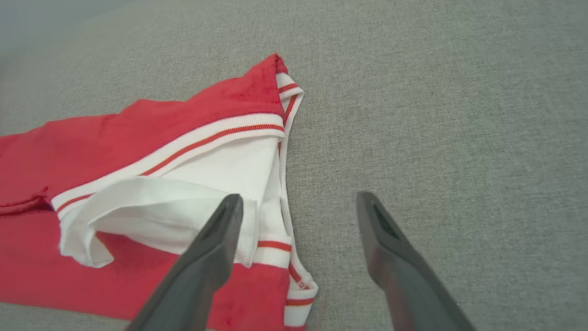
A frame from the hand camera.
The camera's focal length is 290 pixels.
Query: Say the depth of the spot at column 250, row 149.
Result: 17 cm
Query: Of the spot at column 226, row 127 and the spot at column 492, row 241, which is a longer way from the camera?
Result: the spot at column 226, row 127
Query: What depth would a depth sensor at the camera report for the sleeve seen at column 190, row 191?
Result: 14 cm
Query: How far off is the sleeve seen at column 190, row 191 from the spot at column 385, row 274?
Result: 10 cm
